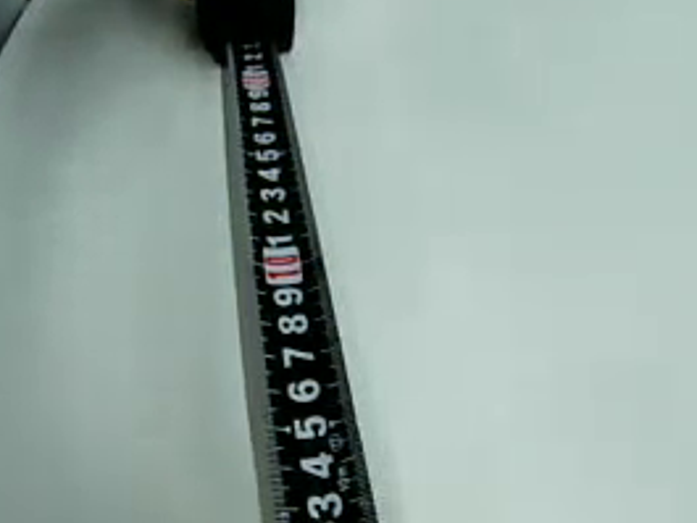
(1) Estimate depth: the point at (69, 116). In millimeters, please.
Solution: 240 mm.
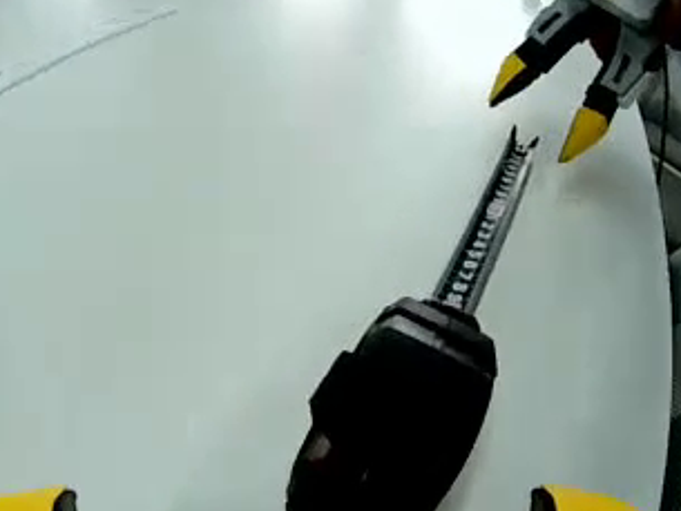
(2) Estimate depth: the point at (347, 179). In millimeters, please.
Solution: 316 mm.
